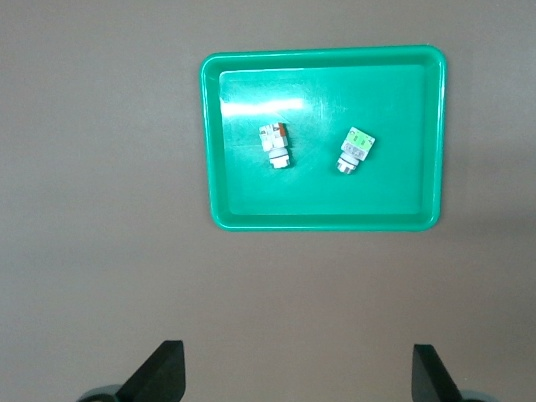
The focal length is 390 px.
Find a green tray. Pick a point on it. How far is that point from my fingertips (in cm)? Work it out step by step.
Where the fingertips would meet: at (298, 366), depth ≈ 16.4 cm
Green tray: at (385, 91), depth ≈ 54.7 cm
Ahead = object depth - fingertip depth = 54.7 - 16.4 = 38.3 cm
Right of the fingertips ≈ 9.8 cm
Down from the fingertips ≈ -24.4 cm
Straight-line distance = sqrt(ahead^2 + right^2 + down^2) = sqrt(38.3^2 + 9.8^2 + (-24.4)^2) = 46.5 cm
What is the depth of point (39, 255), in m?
0.648
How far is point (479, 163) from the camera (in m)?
0.562
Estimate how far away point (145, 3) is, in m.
0.543
